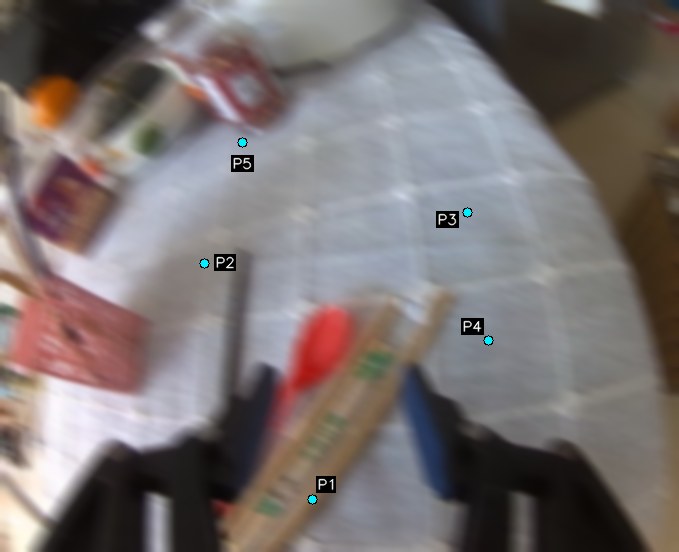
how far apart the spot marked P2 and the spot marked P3 194 mm
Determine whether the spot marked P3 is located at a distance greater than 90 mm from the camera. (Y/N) Y
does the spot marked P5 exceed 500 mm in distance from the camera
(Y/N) N
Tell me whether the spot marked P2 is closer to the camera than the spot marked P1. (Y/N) N
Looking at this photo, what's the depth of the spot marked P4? 148 mm
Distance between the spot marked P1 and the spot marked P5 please 297 mm
